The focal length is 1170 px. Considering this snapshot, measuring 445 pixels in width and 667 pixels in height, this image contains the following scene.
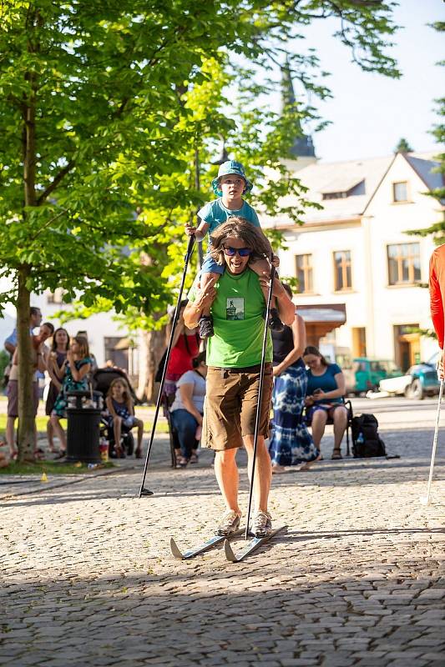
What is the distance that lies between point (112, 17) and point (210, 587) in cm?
886

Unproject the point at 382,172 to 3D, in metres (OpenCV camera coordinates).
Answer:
(8.87, -8.94, 64.62)

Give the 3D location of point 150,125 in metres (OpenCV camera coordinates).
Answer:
(-0.85, -2.47, 13.82)

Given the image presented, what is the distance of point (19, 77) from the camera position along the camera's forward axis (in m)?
12.7

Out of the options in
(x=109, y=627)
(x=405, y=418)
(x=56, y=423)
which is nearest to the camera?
(x=109, y=627)

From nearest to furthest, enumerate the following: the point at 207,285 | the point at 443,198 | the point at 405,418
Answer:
the point at 207,285, the point at 405,418, the point at 443,198

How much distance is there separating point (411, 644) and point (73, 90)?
33.4 ft

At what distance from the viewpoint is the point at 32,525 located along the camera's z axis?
893 cm

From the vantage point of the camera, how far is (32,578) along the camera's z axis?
6617 millimetres

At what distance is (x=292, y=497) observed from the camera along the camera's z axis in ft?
33.9

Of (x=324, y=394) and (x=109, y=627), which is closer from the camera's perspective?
(x=109, y=627)

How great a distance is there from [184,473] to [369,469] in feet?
6.95

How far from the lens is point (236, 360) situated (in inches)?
305

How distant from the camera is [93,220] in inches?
550

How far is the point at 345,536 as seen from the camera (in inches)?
301

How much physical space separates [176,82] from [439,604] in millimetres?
8876

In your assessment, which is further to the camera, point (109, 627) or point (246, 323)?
point (246, 323)

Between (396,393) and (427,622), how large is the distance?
39.9m

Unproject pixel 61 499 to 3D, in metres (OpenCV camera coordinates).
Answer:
(-1.48, 1.53, 10.76)

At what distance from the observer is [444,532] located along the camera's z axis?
7.63 m

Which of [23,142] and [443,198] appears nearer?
[23,142]

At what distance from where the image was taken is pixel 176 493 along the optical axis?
36.0 ft

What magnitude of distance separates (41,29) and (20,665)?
968cm
